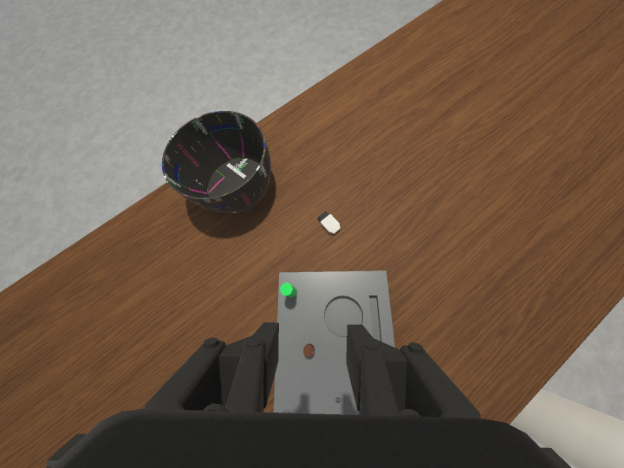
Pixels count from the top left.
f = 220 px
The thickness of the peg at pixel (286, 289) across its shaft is 1.3 cm.
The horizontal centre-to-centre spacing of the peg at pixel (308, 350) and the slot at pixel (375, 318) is 8.4 cm.
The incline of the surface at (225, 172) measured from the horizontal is 0 deg.
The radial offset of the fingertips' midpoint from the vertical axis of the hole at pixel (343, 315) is 2.5 cm.
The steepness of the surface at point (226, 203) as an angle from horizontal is 85 deg.
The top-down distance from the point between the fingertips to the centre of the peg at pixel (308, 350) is 3.4 cm.
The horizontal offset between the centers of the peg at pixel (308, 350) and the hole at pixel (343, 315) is 5.4 cm.
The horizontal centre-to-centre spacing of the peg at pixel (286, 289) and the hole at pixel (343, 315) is 6.9 cm.
